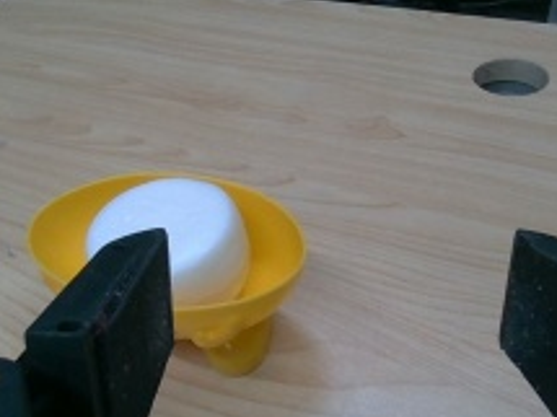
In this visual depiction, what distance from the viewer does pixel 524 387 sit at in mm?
221

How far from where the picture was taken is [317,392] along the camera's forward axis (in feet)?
0.759

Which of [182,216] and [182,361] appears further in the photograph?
[182,361]

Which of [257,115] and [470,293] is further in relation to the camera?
[257,115]

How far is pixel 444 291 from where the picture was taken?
10.31 inches

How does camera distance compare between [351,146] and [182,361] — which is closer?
[182,361]

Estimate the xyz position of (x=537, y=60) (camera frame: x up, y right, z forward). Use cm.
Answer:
(10.4, 18.3, 40.1)

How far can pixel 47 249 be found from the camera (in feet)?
0.814

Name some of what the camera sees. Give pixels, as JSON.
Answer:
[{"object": "white rounded block", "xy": [172, 239]}]

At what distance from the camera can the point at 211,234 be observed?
219 millimetres

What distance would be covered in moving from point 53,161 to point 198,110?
106 mm

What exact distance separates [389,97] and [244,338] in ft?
0.723

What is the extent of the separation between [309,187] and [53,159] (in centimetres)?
18.3

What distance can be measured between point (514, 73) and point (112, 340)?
406mm

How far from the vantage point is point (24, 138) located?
415 millimetres

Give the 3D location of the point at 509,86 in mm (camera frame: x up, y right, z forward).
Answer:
(88, 167, 410)

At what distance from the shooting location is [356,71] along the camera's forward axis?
42.1cm

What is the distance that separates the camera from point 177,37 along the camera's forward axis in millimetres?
505
